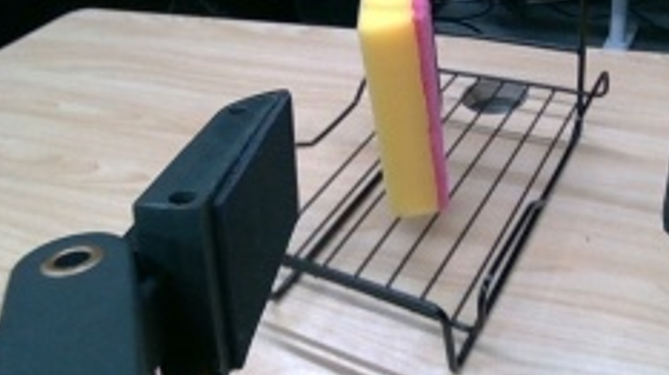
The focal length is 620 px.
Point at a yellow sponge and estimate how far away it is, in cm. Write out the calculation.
Position in the image: (401, 95)
Opposite edges: (369, 94), (439, 86)
Apparent size = sqrt((439 - 369)^2 + (94 - 86)^2) = 70 px
Real size ≈ 3.2 cm
Depth = focal length * real size / apparent size = 620 * 3.2 / 70 = 28.3 cm
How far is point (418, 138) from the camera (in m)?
0.289
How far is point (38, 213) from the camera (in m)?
0.420
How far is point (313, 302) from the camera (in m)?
0.325
